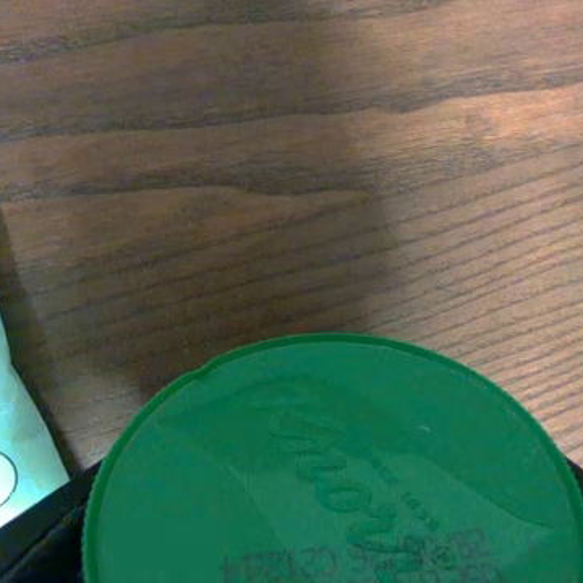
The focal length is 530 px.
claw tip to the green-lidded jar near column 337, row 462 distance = 30mm
